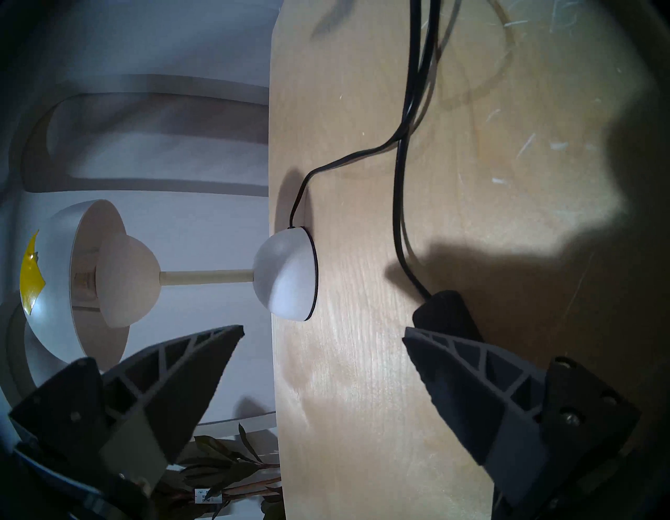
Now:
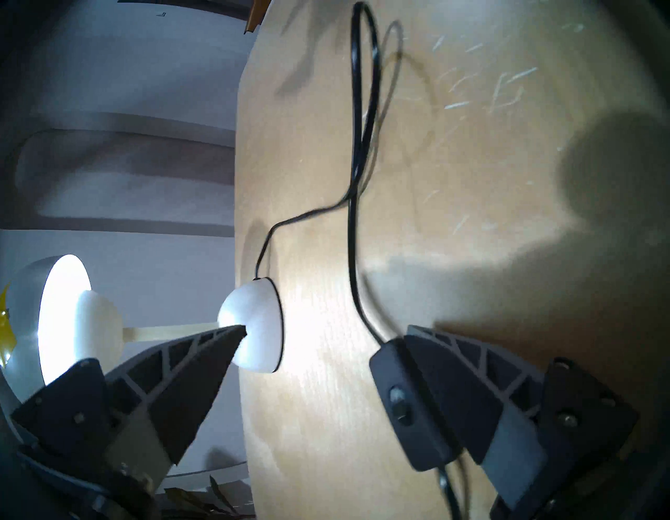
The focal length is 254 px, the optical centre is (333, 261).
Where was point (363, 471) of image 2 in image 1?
[394, 420]
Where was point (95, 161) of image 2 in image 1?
[129, 123]
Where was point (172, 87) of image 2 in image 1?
[203, 46]
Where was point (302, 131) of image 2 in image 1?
[342, 67]
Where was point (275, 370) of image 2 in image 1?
[308, 318]
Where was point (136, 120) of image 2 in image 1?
[168, 80]
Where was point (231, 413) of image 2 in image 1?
[262, 365]
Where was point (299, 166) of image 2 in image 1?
[338, 104]
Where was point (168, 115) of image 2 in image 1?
[200, 74]
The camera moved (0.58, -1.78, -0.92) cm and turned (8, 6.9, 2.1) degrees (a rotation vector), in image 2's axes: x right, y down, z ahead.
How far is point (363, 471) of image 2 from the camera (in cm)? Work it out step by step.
Same point in image 1: (394, 420)
Lens distortion: too large to triangulate
Depth ≈ 15.6 cm
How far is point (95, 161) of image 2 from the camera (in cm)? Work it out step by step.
Same point in image 1: (129, 123)
Lens distortion: too large to triangulate
Depth ≈ 145.1 cm
